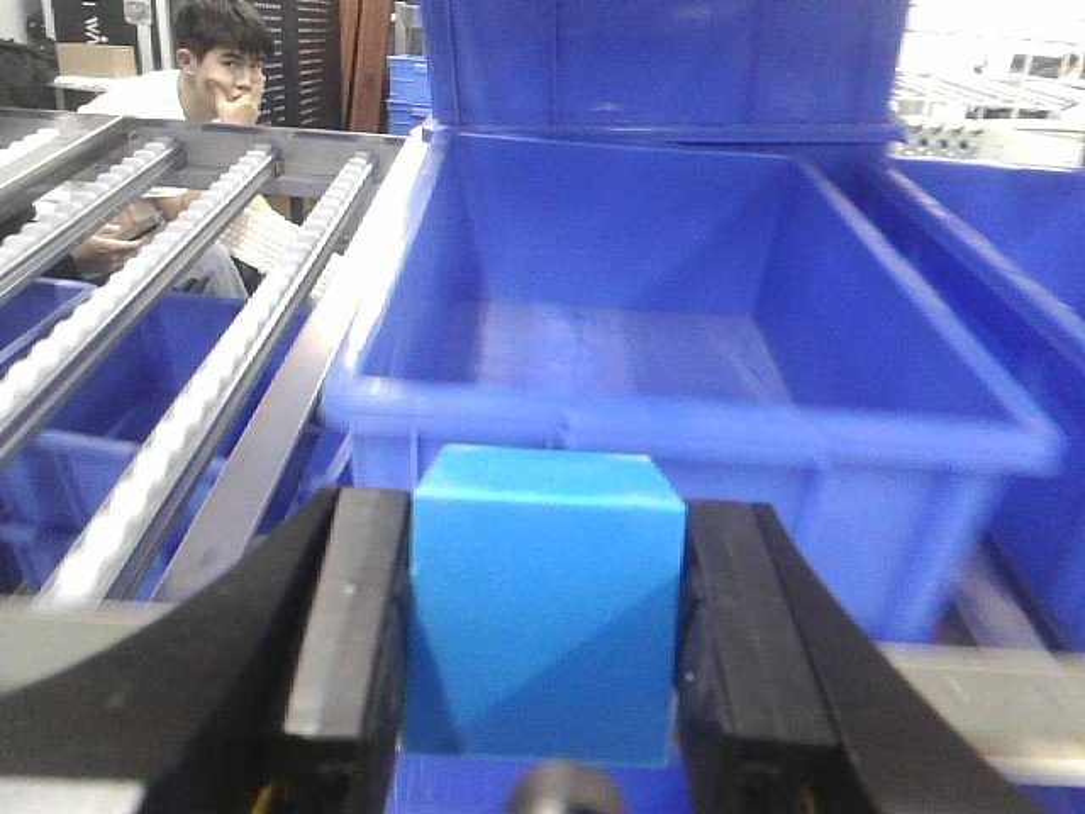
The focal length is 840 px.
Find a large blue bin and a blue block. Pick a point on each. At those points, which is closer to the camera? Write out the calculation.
Large blue bin: at (678, 363), depth ≈ 74.2 cm
Blue block: at (543, 601), depth ≈ 10.3 cm
Depths: 10.3 < 74.2
Closer to the camera: blue block
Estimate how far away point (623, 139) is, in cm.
81.7
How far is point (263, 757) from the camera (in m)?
0.077
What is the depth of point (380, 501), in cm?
10.5
